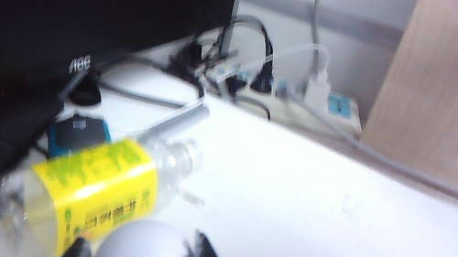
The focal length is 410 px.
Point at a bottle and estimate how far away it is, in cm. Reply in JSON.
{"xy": [82, 194], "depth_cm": 28.5}
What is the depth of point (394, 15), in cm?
66.0
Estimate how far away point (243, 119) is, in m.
0.525
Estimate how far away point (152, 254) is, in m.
0.092
